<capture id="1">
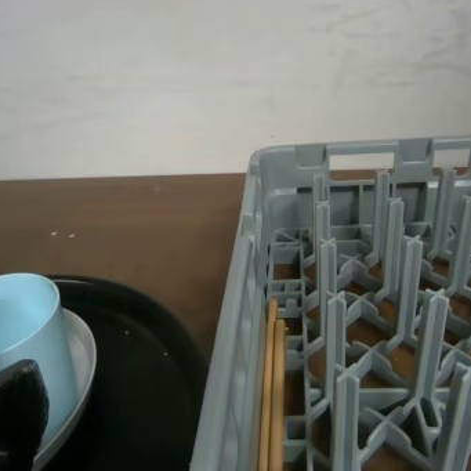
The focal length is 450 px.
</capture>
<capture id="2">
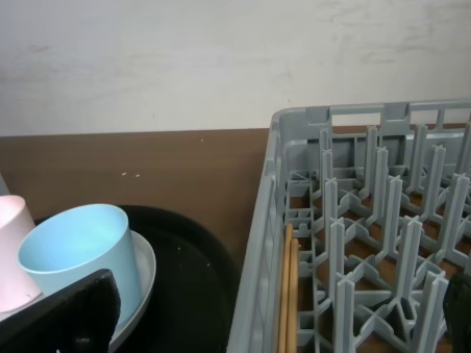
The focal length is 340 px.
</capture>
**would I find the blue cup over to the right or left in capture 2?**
left

